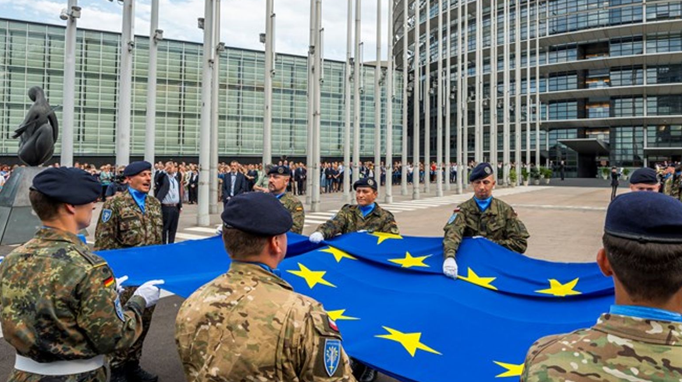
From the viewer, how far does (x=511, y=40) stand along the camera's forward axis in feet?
191

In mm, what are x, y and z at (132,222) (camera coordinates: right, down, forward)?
(-2383, 360, 6112)

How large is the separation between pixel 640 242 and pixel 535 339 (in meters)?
2.19

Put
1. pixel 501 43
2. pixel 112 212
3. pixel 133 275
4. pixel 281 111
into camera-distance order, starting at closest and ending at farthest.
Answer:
1. pixel 133 275
2. pixel 112 212
3. pixel 281 111
4. pixel 501 43

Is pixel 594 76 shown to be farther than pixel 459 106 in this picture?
Yes

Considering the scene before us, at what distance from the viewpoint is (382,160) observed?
54.8 meters

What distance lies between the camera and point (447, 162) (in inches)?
1267

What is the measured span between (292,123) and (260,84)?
444 cm

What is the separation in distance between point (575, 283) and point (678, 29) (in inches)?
2167

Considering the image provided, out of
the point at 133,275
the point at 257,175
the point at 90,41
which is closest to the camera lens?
the point at 133,275

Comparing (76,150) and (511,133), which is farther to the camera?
(511,133)

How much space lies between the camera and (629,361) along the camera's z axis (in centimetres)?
127

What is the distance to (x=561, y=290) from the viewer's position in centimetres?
428

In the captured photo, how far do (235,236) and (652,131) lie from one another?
186 ft

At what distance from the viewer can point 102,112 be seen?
38.8m

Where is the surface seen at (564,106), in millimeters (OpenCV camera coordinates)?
(25571, -9672, 53404)

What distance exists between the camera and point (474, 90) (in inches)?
2119

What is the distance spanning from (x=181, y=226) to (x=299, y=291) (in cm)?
1218

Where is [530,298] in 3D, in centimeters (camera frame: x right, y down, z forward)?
(162, 92, 405)

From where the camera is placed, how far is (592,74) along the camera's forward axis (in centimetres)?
5131

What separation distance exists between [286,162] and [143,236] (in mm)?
23572

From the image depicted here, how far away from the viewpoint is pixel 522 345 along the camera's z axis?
3173mm

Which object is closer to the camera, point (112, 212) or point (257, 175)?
point (112, 212)
